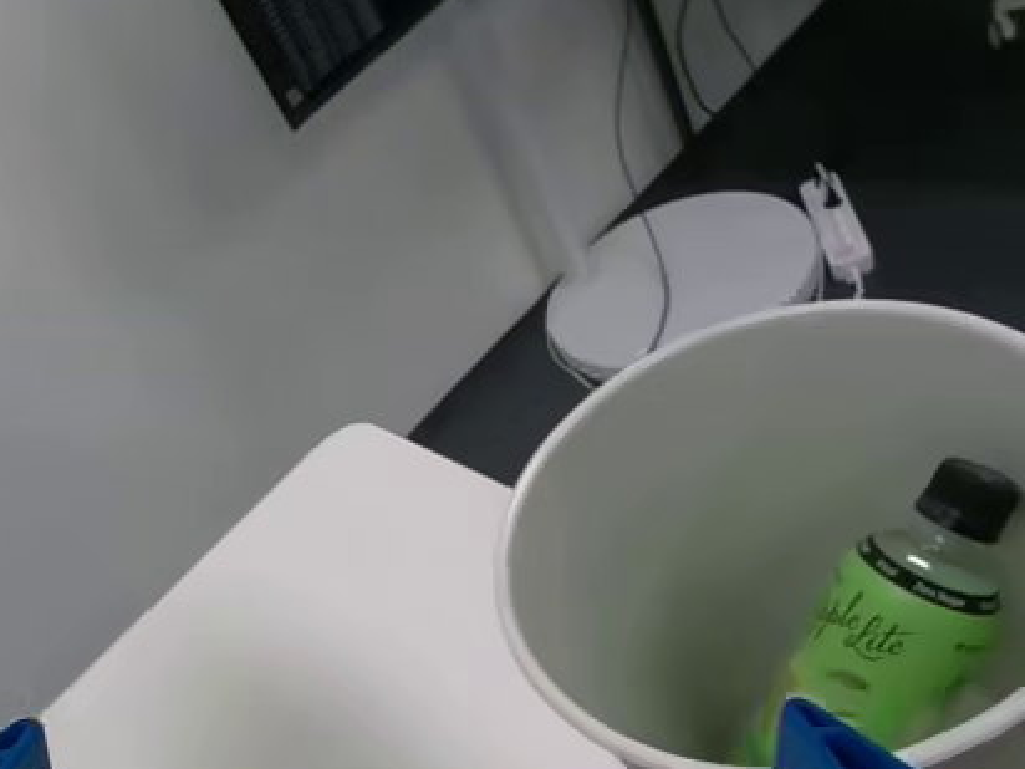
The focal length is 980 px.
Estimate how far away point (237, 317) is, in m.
1.736
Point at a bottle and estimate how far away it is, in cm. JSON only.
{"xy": [894, 633], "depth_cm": 36.7}
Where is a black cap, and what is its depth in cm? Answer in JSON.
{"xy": [956, 494], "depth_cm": 36.3}
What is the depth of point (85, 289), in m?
1.555
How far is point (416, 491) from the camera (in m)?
0.789
